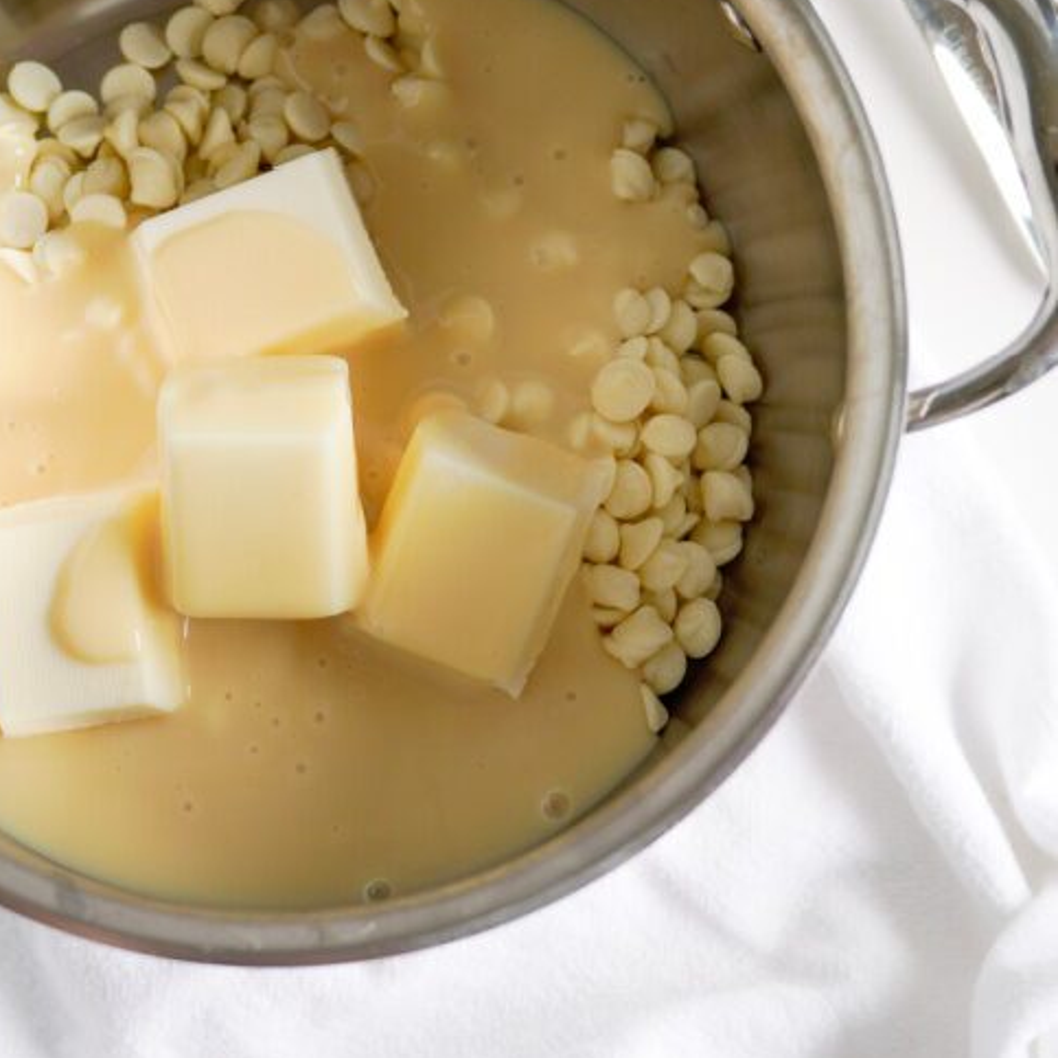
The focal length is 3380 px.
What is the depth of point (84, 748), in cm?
58.8
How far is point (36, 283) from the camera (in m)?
0.609
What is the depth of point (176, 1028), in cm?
60.0
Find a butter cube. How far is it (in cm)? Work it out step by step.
Location: (478, 546)
Edge pixels: (447, 664), (507, 434)
Size in pixels = sqrt((507 - 447)**2 + (664 - 434)**2) = 238 px
Real size ~ 4.0 cm
Distance = focal length * real size / size in pixels = 3380 * 4.0 / 238 = 56.8 cm
